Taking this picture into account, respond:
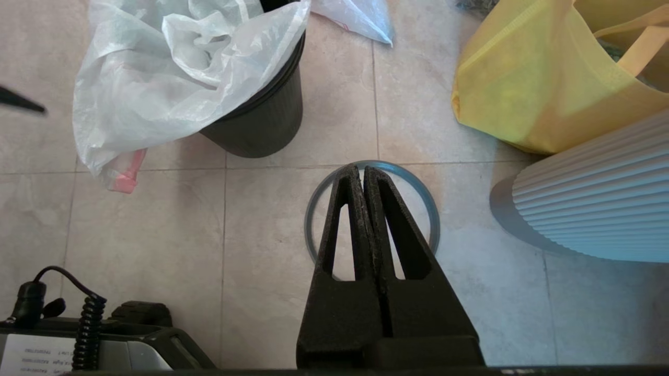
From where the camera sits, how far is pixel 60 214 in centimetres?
64.3

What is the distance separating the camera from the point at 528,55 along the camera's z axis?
19.51 inches

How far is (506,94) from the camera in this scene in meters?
0.55

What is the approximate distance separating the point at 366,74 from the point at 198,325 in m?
0.58

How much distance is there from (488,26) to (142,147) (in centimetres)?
54.7

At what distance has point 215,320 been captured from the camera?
0.60 metres

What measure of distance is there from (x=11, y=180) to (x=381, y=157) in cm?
73.0

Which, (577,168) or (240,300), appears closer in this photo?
(577,168)

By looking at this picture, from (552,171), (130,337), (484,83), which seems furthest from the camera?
(484,83)

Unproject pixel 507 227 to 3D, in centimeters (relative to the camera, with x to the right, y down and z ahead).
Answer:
(31.8, 7.4, 62.2)

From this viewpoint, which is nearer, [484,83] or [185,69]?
[185,69]

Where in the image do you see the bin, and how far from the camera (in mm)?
[261, 120], 467 mm

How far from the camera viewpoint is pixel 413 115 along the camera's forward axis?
2.196 feet

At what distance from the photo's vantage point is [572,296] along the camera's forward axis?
1.993ft

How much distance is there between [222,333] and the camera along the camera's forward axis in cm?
59.9

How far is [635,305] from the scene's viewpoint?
0.61 m

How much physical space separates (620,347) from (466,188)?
0.39m

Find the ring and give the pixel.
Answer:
[434,209]

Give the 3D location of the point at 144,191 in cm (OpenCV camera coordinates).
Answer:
(-37.2, 0.7, 64.8)
